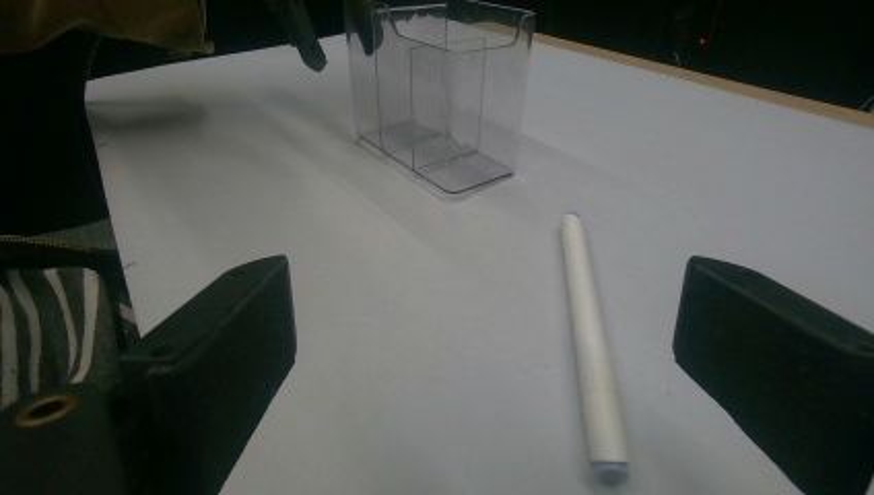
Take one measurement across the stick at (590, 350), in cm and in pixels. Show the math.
True span ≈ 1.3 cm
Edges: (573, 353), (608, 348)
Span in pixels = sqrt((608 - 573)^2 + (353 - 348)^2) = 35 px
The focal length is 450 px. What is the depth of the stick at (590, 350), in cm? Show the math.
Depth = focal length * true span / span in pixels = 450 * 1.3 / 35 = 16.7 cm
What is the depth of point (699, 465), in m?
0.147
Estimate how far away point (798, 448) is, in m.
0.070
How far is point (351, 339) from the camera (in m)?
0.196
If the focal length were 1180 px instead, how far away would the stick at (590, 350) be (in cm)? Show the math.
Depth = focal length * true span / span in pixels = 1180 * 1.3 / 35 = 43.8 cm
